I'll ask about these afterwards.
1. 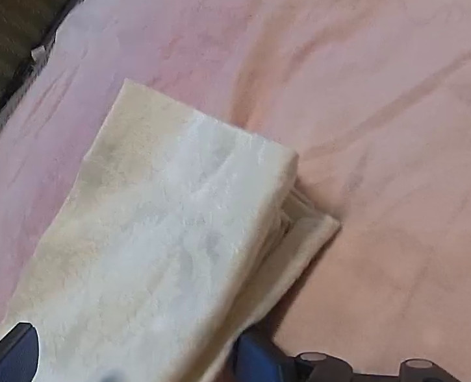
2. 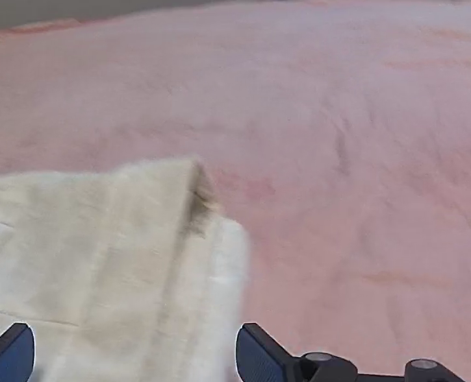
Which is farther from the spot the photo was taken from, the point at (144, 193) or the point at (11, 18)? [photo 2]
point at (11, 18)
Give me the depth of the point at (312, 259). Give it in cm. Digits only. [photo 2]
24.7
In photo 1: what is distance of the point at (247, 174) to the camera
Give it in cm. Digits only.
15.9
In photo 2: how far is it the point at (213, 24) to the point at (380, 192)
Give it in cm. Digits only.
42.0
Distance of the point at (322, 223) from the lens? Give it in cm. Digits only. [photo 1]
15.3
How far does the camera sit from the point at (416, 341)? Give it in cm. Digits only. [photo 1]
11.5
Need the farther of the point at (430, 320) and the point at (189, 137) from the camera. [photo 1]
point at (189, 137)
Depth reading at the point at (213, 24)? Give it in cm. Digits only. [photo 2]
63.4
